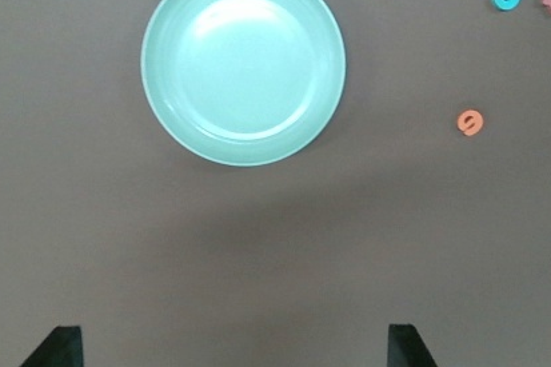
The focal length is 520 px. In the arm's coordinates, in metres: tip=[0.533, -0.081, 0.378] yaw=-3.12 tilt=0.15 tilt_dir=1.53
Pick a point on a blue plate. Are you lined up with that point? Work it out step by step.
Blue plate: pixel (243, 51)
Spot straight below the gripper: (262, 115)
Error right in the picture ≈ -0.018 m
Error up in the picture ≈ 0.064 m
Picture right, in the arm's axes = (cos(yaw), sin(yaw)) = (cos(-3.12), sin(-3.12)) = (-1.000, -0.022)
Picture up, in the arm's axes = (-sin(yaw), cos(yaw)) = (0.022, -1.000)
Move = error right · picture right + error up · picture up = -0.018 · (-1.000, -0.022) + 0.064 · (0.022, -1.000) = (0.019, -0.064) m
New position = tip + move = (0.533, -0.081) + (0.019, -0.064) = (0.552, -0.145) m
Length of the move = √(0.019² + (-0.064)²) = 0.067 m
Lined up (within 0.02 m)? 0.067 ≥ 0.02, so no
